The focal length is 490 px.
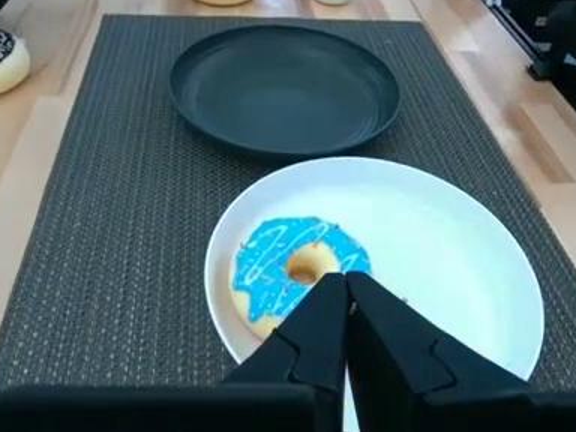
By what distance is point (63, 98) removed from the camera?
41.7 centimetres

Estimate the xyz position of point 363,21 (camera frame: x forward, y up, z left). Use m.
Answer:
(0.558, 0.225, -0.088)

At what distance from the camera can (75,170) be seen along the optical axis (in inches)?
14.08

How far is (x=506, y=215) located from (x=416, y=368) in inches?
12.81

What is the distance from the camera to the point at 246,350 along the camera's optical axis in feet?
0.795

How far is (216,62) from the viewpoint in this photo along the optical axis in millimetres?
444

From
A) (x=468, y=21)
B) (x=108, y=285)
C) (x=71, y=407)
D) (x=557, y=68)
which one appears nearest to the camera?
(x=71, y=407)

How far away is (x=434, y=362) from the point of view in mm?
65

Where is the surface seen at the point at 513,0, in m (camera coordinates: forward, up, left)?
(0.726, 0.330, -0.346)

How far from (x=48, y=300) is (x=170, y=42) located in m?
0.309

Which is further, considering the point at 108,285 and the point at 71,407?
the point at 108,285

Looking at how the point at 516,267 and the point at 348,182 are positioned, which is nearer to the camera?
the point at 516,267

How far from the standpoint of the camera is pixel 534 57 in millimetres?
533

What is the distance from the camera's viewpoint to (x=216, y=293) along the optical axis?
0.867ft

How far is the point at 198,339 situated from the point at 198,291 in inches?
1.26

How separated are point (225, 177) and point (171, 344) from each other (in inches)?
5.38

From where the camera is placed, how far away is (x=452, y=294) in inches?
11.58

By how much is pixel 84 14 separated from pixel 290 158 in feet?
1.090

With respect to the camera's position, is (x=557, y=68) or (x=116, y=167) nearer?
(x=116, y=167)

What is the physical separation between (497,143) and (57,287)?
356 mm

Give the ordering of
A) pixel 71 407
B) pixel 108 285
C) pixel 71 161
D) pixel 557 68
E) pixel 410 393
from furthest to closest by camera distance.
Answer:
1. pixel 557 68
2. pixel 71 161
3. pixel 108 285
4. pixel 410 393
5. pixel 71 407

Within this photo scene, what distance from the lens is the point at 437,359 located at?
0.066 m

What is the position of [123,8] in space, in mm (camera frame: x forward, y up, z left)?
(539, 230, 181)
